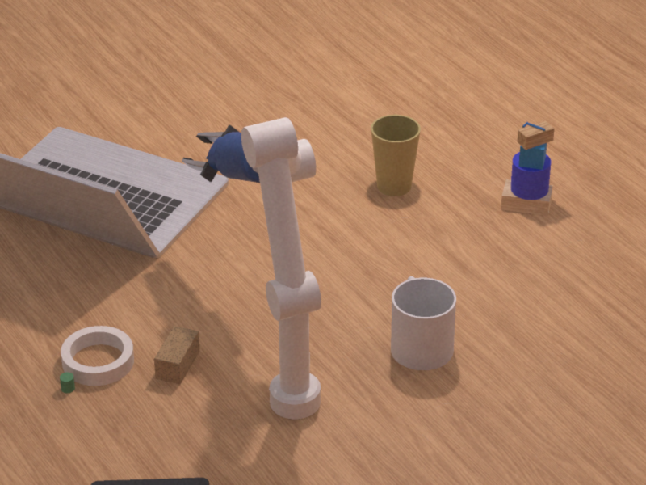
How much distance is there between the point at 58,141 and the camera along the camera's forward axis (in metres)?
3.043

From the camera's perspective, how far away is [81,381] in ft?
8.468

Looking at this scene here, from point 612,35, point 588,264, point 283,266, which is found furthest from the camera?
point 612,35

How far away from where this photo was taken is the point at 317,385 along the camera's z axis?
252.9 cm

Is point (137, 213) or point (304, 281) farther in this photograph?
point (137, 213)

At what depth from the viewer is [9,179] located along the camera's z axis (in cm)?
276.7

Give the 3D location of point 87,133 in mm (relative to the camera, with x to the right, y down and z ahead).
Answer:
(-394, -182, 3081)

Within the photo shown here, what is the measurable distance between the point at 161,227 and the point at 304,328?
0.483 m

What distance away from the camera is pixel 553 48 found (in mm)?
3290

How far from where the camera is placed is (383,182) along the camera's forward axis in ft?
9.592

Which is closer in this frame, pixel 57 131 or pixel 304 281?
pixel 304 281

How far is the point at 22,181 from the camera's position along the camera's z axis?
275.1cm

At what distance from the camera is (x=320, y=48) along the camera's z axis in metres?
3.295

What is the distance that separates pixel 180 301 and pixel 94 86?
2.027 feet

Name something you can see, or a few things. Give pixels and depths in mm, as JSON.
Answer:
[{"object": "cylinder", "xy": [530, 179], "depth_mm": 2856}, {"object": "cube", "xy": [533, 157], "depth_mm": 2840}]

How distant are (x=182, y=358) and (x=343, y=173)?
21.67 inches

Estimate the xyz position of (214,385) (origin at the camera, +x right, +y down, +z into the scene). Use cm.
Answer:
(-15.2, 20.1, 258.1)

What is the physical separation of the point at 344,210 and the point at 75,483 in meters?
0.703
